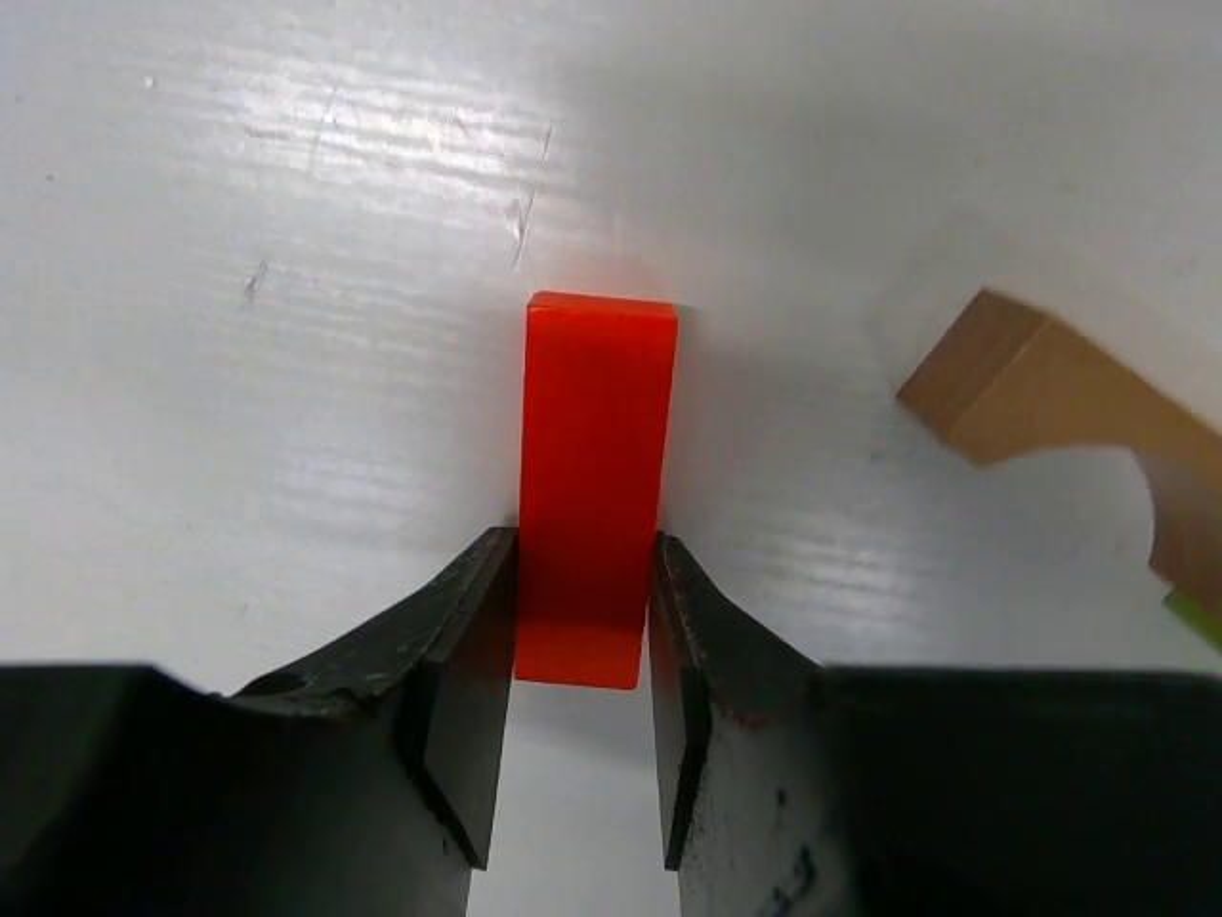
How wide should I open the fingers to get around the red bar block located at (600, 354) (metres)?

Maybe 0.024 m.

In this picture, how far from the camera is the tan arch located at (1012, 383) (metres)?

I'd say 0.113 m.

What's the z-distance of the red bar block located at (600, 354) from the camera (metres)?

The depth is 0.125 m.

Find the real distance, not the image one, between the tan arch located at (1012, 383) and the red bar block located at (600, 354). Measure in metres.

Around 0.064 m, point to point.

